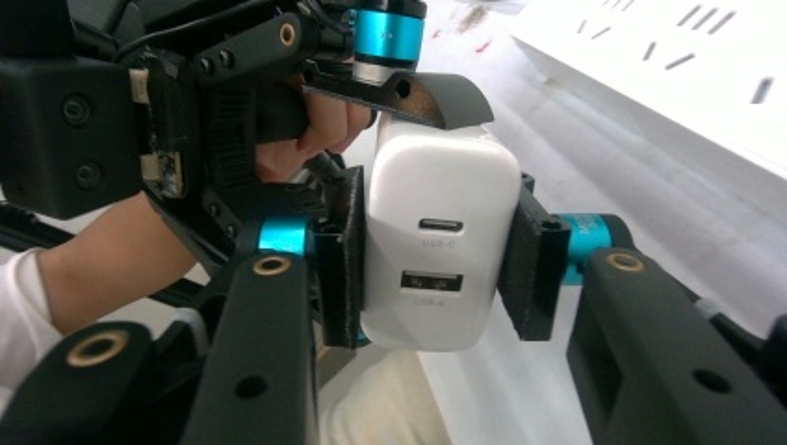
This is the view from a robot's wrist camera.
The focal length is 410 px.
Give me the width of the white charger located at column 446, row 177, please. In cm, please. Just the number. 2.9
